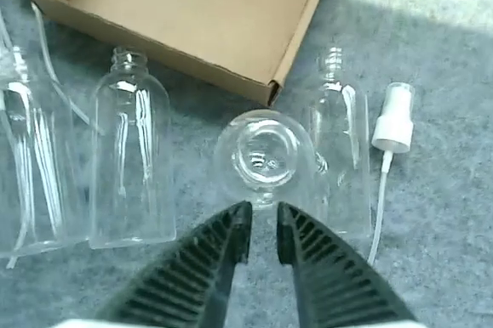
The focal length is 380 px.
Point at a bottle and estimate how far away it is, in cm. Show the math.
Location: (133, 213)
Edge pixels: (93, 147), (169, 147)
Size in pixels = 169 - 93 = 76 px
Physical size ≈ 4.4 cm
Depth = focal length · physical size / size in pixels = 380 · 4.4 / 76 = 22.0 cm
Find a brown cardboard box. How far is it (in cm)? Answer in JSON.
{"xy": [220, 9], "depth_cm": 25.6}
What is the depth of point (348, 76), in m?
0.26
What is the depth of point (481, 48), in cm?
27.6
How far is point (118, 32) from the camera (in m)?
0.21
